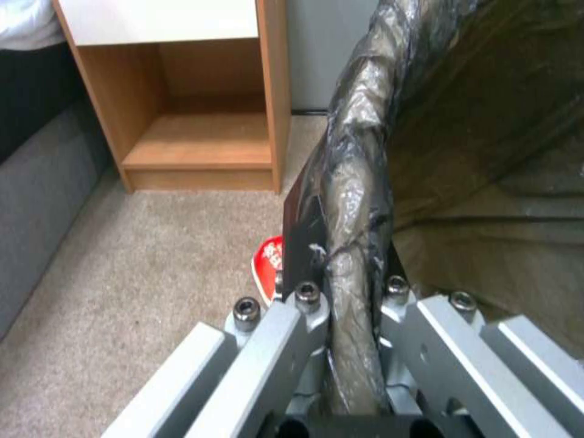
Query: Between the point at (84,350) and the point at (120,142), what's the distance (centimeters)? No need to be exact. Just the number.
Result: 36
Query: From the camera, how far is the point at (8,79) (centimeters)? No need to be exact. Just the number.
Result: 50
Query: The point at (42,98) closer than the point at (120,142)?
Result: Yes
